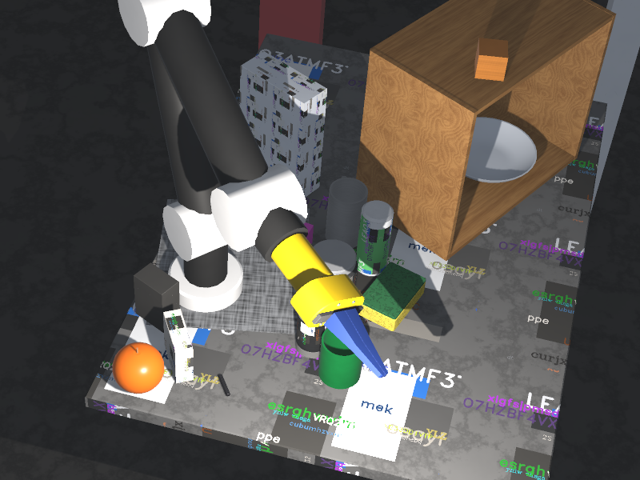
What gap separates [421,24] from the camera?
2.087 metres

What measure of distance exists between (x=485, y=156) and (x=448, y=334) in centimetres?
44.1

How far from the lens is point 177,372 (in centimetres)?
192.2

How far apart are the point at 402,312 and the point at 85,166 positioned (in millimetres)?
1689

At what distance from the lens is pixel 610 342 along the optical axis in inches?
124.27

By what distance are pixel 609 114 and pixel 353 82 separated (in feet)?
2.943

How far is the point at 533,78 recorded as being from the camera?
7.676 feet

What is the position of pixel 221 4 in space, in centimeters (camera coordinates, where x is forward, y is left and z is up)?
(408.3, 32.0, 76.3)

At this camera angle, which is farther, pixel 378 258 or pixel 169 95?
pixel 378 258

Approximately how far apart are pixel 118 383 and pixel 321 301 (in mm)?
422

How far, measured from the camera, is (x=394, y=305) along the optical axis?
2.035 metres

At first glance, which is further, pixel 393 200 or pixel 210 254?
pixel 393 200

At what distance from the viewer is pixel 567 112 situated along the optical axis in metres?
2.321

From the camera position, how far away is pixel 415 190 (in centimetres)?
212.5

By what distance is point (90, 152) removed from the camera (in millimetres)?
3540

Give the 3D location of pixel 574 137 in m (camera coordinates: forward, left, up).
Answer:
(2.340, -0.473, 0.191)
